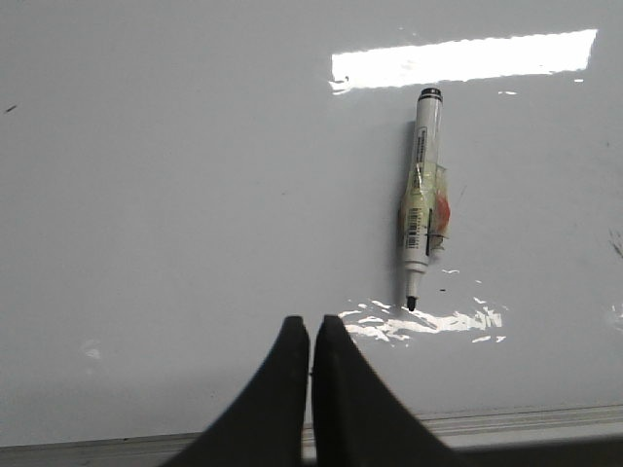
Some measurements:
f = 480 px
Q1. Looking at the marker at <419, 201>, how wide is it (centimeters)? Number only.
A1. 1.8

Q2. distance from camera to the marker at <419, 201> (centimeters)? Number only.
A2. 27.2

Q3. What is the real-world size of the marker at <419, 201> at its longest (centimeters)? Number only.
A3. 13.1

